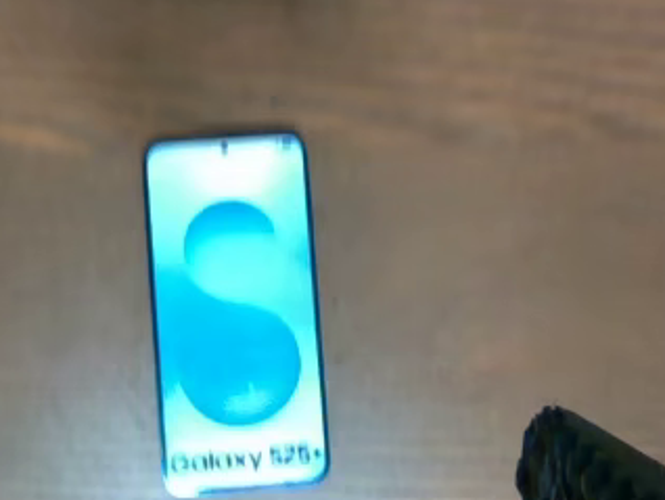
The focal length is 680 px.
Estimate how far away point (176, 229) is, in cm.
30.9
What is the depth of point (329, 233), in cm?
32.2
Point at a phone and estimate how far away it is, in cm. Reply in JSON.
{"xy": [224, 183], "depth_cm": 31.1}
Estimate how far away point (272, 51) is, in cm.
32.5
